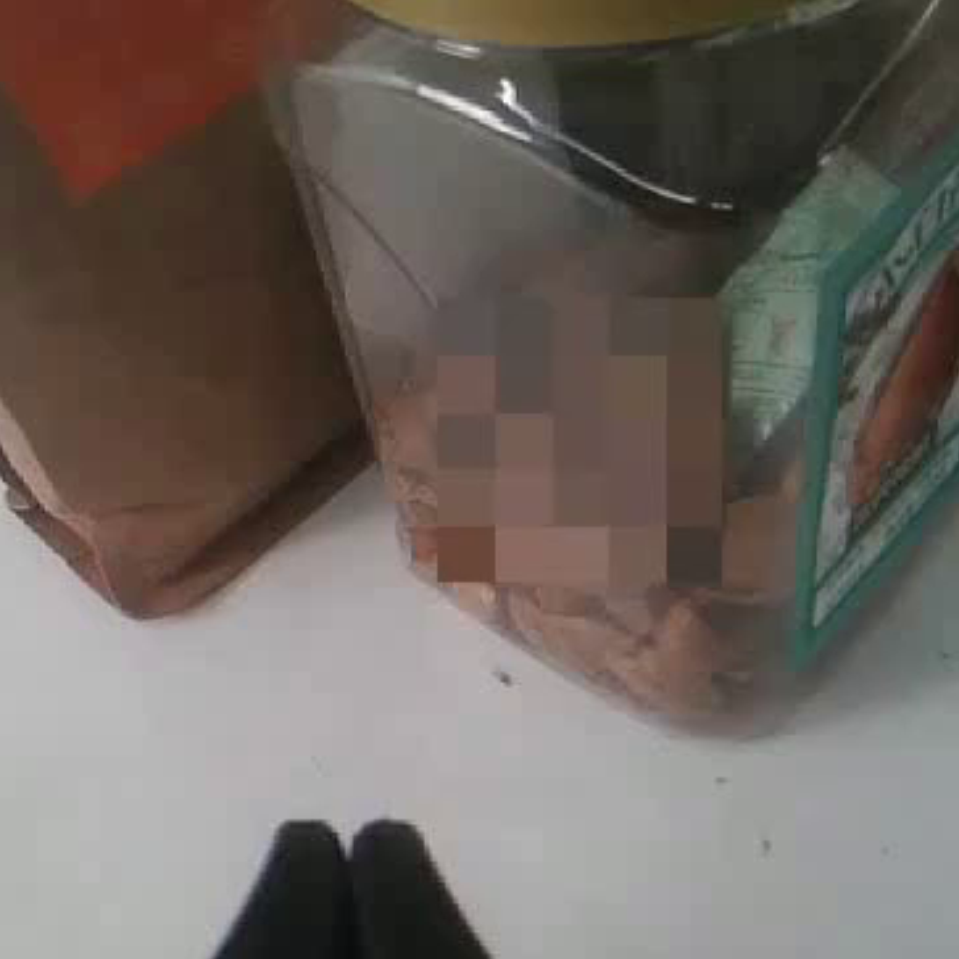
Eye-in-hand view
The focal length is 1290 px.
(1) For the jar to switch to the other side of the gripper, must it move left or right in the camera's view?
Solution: left
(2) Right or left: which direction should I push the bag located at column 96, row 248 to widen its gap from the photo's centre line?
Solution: left
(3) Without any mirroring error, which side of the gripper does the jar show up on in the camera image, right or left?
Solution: right
